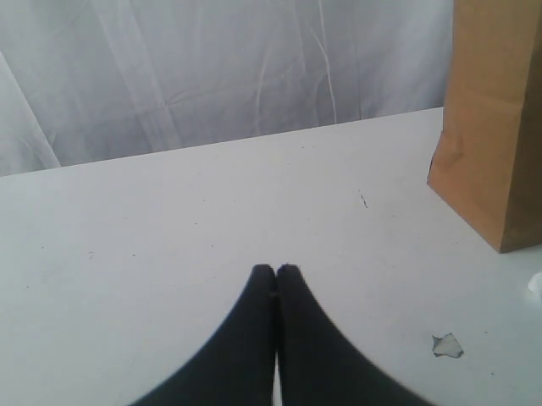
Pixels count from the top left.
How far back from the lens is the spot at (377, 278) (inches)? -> It's about 13.9 in away.
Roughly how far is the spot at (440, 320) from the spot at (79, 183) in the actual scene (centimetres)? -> They're about 57.7 cm apart.
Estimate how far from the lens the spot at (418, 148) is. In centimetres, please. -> Somewhere near 57.5 cm.
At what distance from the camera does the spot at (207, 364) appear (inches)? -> That's 2.8 in.
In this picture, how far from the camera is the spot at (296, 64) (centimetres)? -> It's 70.7 cm away.
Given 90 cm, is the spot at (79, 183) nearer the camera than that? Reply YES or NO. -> YES.
